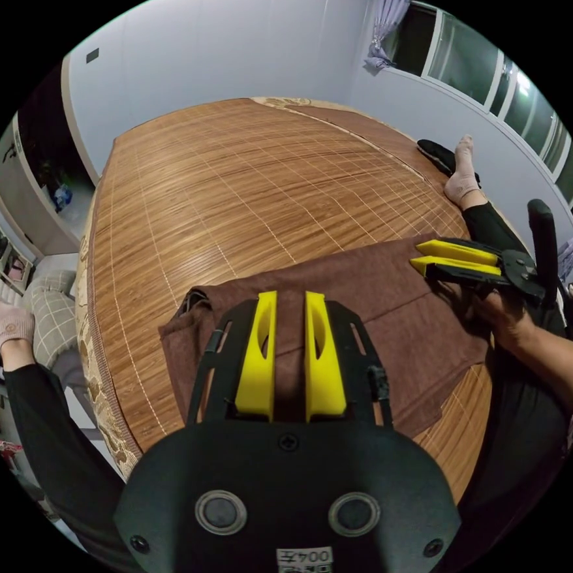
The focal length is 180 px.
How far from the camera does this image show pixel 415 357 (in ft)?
0.54

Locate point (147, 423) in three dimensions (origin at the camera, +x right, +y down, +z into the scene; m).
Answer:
(-0.136, 0.129, 0.116)

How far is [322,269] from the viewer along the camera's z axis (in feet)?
0.65

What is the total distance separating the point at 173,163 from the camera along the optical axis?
335 millimetres

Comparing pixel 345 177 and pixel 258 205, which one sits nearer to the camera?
pixel 258 205

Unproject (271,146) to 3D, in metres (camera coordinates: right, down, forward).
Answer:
(-0.038, -0.360, 0.398)

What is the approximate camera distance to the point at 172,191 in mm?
278

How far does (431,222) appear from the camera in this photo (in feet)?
1.08

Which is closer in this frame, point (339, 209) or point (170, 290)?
point (170, 290)

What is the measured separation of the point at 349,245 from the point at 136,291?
292 mm

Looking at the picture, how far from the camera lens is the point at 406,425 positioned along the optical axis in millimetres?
131

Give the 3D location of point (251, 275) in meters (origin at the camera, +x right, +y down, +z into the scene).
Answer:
(-0.037, -0.012, 0.192)

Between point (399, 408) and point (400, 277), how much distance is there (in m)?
0.16

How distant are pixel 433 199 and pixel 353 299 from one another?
18.98 inches

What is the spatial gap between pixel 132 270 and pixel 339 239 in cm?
29.0

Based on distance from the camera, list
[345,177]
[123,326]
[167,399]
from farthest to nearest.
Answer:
[345,177] → [123,326] → [167,399]

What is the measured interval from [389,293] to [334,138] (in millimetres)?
574

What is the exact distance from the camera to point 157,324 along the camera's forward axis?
0.550 feet

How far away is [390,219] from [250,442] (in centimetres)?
37.8

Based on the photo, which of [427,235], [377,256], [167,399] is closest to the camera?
[167,399]

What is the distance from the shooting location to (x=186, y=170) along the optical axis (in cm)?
31.8

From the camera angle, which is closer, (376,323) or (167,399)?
(167,399)

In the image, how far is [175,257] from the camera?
0.21 metres
